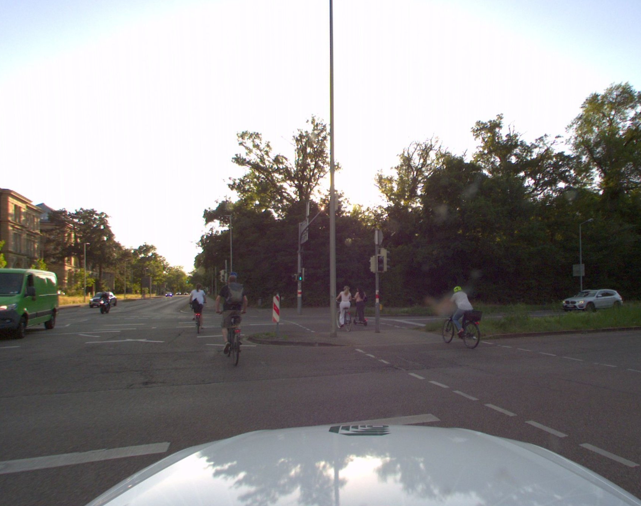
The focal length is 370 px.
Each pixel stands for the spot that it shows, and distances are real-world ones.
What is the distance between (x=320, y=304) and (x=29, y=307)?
20.7 meters

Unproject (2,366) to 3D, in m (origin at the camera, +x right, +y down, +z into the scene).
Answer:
(-6.33, 2.30, 7.81)

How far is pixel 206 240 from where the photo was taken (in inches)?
1531

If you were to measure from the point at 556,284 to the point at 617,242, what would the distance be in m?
6.05

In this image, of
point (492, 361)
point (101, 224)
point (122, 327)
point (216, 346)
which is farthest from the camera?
point (101, 224)

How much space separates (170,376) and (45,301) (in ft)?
37.7

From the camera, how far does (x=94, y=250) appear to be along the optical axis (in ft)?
256

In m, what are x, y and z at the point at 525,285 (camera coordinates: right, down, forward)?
(18.83, 2.91, 31.52)

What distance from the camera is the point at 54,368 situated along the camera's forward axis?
7.67m

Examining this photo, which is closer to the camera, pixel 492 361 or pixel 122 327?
pixel 492 361

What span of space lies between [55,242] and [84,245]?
5.32 m

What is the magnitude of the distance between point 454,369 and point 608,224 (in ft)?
132

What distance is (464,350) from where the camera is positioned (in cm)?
881

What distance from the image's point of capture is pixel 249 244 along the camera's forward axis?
39.6 metres

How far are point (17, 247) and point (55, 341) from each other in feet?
208

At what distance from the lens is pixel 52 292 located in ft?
52.5

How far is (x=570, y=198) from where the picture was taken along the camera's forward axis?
109 ft

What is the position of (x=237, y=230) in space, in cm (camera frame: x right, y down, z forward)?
(-856, -217, 4004)

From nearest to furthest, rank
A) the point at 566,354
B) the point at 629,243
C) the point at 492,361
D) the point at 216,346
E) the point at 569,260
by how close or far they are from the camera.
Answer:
the point at 492,361
the point at 566,354
the point at 216,346
the point at 569,260
the point at 629,243

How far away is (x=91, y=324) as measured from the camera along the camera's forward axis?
714 inches

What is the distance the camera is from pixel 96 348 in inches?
389

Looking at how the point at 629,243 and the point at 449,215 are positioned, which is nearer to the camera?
the point at 449,215
